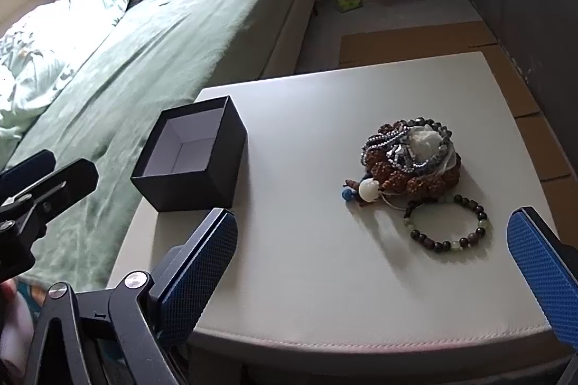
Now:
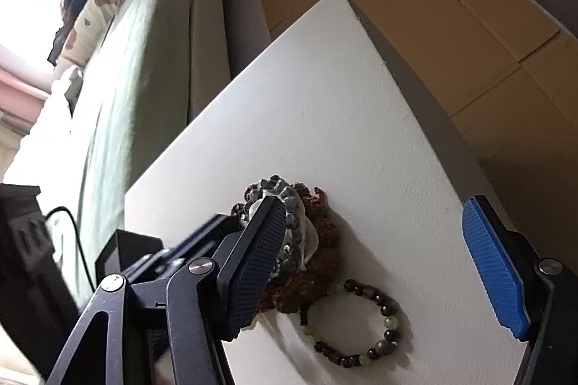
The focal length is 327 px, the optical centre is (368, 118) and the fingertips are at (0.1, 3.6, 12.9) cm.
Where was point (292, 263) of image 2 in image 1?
[434, 167]
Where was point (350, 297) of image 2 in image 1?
[452, 207]
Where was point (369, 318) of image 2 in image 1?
[465, 221]
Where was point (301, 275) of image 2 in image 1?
[437, 177]
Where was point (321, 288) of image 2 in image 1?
[442, 191]
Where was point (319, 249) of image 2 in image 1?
[456, 165]
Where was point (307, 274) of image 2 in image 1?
[441, 178]
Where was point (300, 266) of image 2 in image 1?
[441, 170]
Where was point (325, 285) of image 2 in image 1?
[445, 190]
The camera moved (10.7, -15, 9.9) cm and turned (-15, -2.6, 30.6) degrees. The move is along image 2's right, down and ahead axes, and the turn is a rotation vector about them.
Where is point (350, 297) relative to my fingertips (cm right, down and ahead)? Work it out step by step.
Match in image 1: (452, 207)
Lens distortion: too large to triangulate
Depth by eye ~ 17.5 cm
Right of the camera ~ -1.1 cm
Down from the camera ~ 10.7 cm
Offset = (right, down, depth) - fingertips = (-1.1, 10.7, 17.5) - (0.1, 3.6, 12.9) = (-1.2, 7.1, 4.6) cm
Between the fingers? no
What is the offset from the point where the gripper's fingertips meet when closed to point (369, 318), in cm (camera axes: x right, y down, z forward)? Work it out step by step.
Match in image 1: (465, 221)
Lens distortion: too large to triangulate
Depth by eye ~ 16.3 cm
Right of the camera ~ 0.0 cm
Down from the camera ~ 11.5 cm
Offset = (right, down, depth) - fingertips = (0.0, 11.5, 16.3) - (0.1, 3.6, 12.9) = (-0.1, 7.9, 3.4) cm
Between the fingers? no
